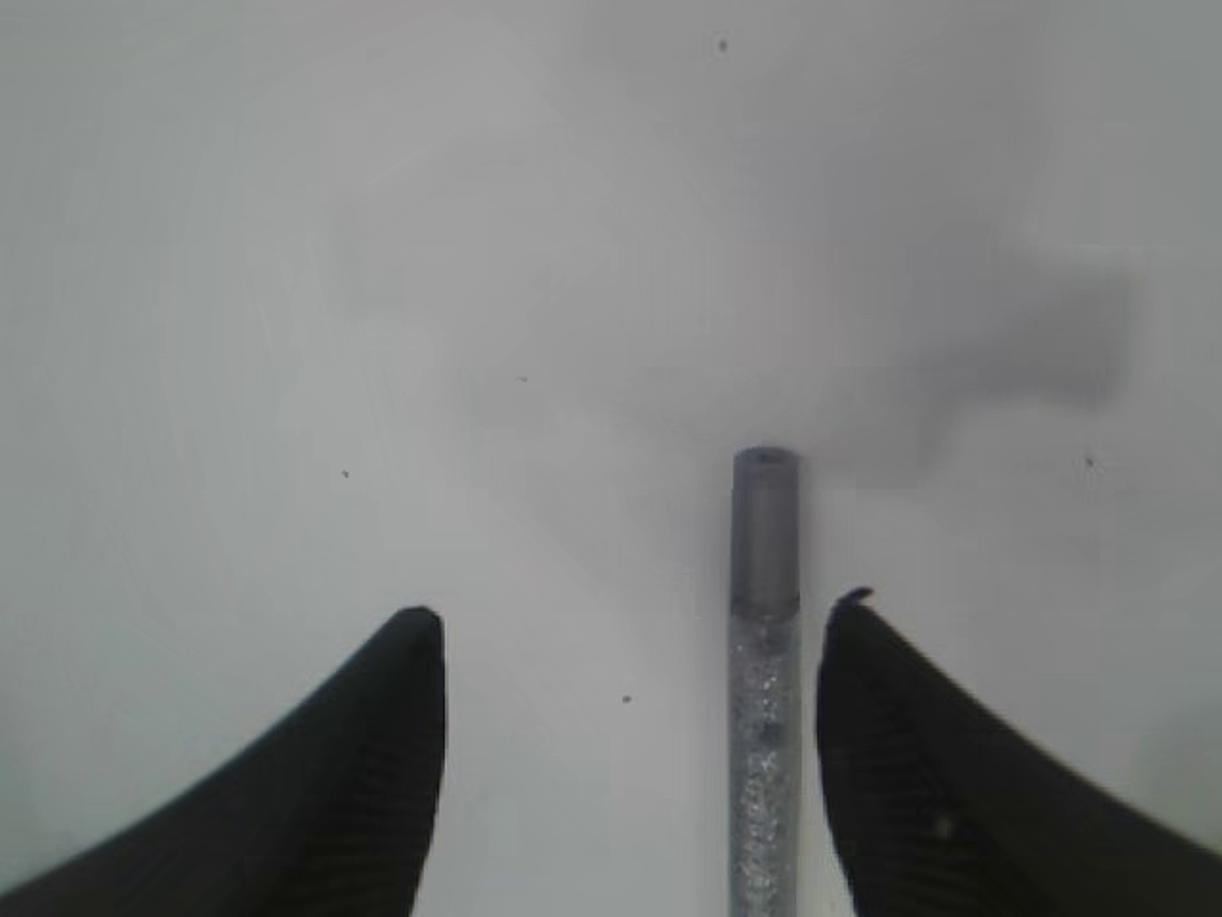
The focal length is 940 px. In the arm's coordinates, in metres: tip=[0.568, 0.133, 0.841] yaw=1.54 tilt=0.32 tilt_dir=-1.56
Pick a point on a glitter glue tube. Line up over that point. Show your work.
Glitter glue tube: at (766, 640)
Going straight down, the gripper lands at: (737, 466)
Offset right in the picture: about 0.009 m
Offset up in the picture: about -0.034 m
Picture right, in the arm's axes = (cos(yaw), sin(yaw)) = (cos(1.54), sin(1.54)) = (0.031, 1.000)
Picture up, in the arm's axes = (-sin(yaw), cos(yaw)) = (-1.000, 0.031)
Move = offset right * picture right + offset up * picture up = 0.009 * (0.031, 1.000) + (-0.034) * (-1.000, 0.031) = (0.034, 0.008) m
Goal = tip + move = (0.568, 0.133) + (0.034, 0.008) = (0.602, 0.141) m
Distance to move = sqrt(0.034^2 + 0.008^2) = 0.035 m
Lined up before moving (within 0.02 m)? 0.035 >= 0.02, so no
